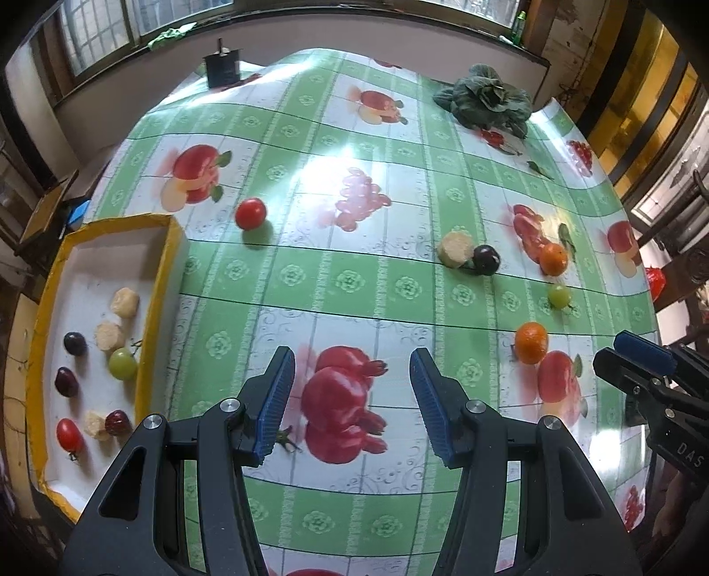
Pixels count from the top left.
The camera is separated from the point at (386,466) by 16.5 centimetres.
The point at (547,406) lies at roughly 18.5 centimetres from the camera.
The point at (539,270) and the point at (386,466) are 24.6 centimetres apart.
